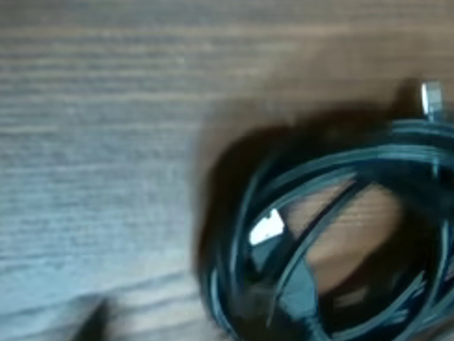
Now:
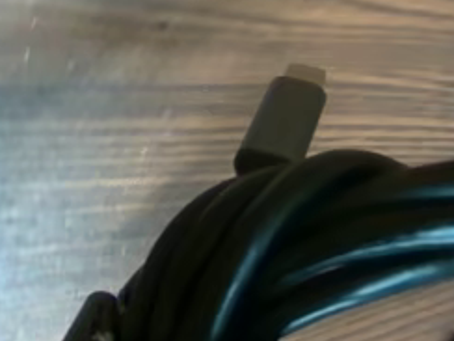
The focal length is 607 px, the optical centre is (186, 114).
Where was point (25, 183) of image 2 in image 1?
[57, 94]
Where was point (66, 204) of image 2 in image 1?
[102, 118]
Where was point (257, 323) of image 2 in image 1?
on the gripper
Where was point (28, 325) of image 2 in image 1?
[75, 249]
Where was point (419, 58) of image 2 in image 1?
out of view
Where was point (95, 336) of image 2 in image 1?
on the gripper
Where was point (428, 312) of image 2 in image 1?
out of view
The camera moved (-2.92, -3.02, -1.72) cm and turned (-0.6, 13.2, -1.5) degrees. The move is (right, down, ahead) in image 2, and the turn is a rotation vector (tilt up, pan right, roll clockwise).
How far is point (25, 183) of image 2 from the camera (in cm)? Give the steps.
Match in image 1: (57, 94)
Lens distortion: small
Corrected for the turn = (57, 94) rotated by (0.6, -13.2, 1.5) degrees = (-99, 80)
Parallax in x = -99 - 25 = -124 px
Pixels from centre = -99 - 186 = -285 px
Depth = (focal length * move right - pixels from centre * move ahead) / parallax = (607 * (-2.92) - (-285) * (-1.72)) / (-124) = (-1772.44 - 490.2) / (-124) = -2262.64 / (-124) = 18.2 cm
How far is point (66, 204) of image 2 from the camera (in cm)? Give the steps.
Match in image 1: (102, 118)
Lens distortion: small
Corrected for the turn = (102, 118) rotated by (0.6, -13.2, 1.5) degrees = (-48, 107)
Parallax in x = -48 - 66 = -114 px
Pixels from centre = -48 - 186 = -234 px
Depth = (focal length * move right - pixels from centre * move ahead) / parallax = (607 * (-2.92) - (-234) * (-1.72)) / (-114) = (-1772.44 - 402.48) / (-114) = -2174.92 / (-114) = 19.1 cm
